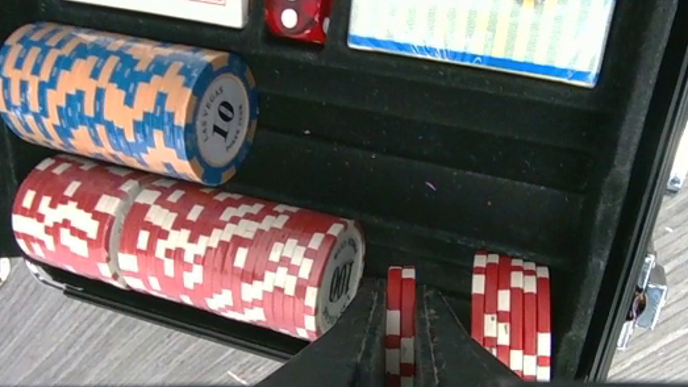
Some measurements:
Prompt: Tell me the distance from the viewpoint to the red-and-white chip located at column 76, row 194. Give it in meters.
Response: 0.180

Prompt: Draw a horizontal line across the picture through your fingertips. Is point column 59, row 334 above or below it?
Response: below

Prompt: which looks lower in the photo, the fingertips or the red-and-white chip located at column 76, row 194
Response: the fingertips

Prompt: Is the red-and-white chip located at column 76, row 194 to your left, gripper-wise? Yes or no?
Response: yes

